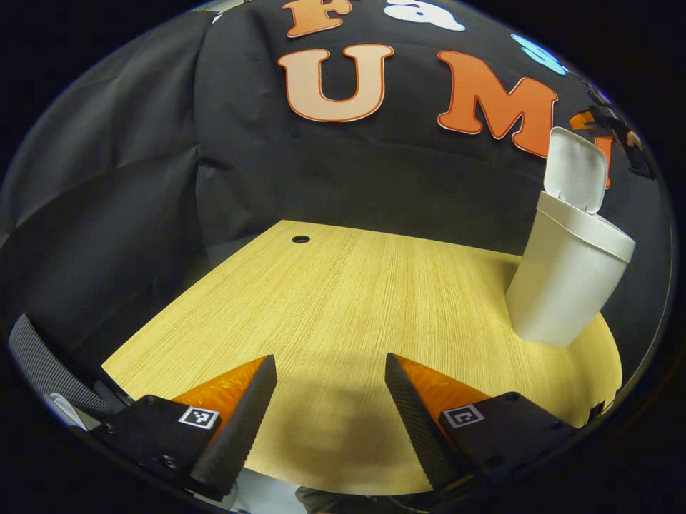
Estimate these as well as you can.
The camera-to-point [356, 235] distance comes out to 64.4 centimetres.
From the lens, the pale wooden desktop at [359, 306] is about 37.8 centimetres away.
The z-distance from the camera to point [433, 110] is 42.3 centimetres.
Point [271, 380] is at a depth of 12.4 centimetres.
